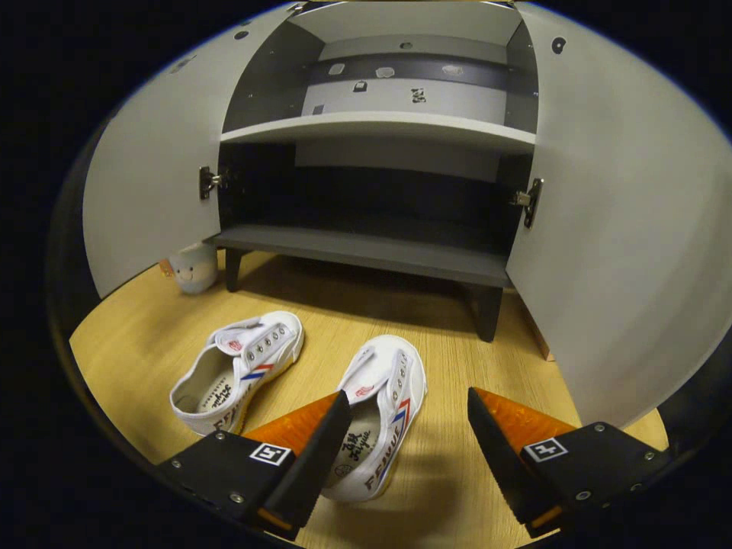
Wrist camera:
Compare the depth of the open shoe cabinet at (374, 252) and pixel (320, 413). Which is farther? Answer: open shoe cabinet at (374, 252)
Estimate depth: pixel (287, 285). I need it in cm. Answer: 44.8
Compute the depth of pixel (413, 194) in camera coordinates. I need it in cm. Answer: 50.6
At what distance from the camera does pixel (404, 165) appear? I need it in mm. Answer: 481
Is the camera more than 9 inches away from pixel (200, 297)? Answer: Yes
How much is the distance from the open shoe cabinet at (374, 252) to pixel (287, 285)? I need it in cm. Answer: 21.3
